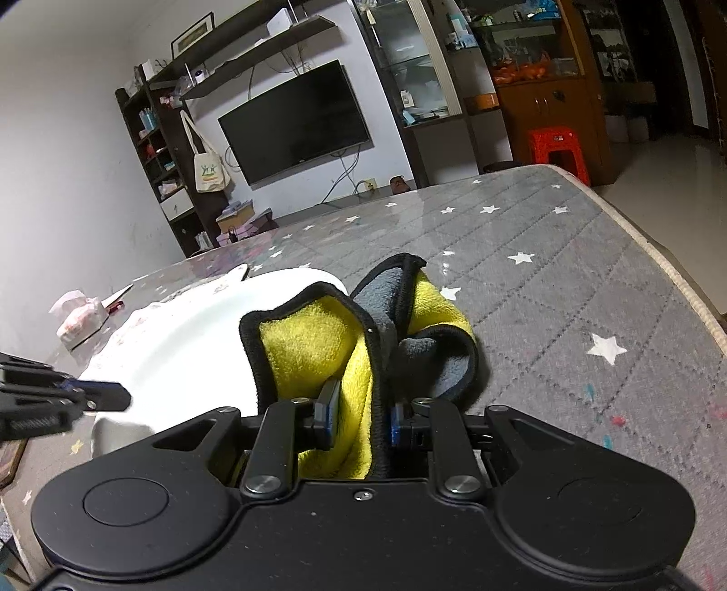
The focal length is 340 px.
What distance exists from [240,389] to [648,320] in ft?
0.924

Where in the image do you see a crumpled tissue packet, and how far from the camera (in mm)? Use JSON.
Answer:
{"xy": [77, 313], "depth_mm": 556}

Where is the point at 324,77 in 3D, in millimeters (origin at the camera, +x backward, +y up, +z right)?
(-1913, 1505, -262)

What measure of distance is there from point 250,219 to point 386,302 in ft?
8.518

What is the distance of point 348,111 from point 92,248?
2.017 metres

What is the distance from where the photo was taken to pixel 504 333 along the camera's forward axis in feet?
0.651

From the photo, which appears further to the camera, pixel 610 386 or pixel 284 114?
pixel 284 114

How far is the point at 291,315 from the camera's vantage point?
14.4 cm

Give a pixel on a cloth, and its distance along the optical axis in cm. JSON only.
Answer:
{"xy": [317, 345], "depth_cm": 13.4}

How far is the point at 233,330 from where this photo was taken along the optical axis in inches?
11.87

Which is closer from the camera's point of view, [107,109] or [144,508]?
[144,508]

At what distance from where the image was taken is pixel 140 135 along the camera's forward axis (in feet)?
6.925

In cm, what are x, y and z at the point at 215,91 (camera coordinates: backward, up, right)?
(-210.8, 164.9, -116.2)

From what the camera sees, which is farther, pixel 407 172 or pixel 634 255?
pixel 407 172

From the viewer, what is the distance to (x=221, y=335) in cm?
29.9

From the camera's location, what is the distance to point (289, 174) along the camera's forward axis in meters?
2.423

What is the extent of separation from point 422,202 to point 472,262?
0.223 meters

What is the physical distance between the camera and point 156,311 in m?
0.512

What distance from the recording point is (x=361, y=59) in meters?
1.836
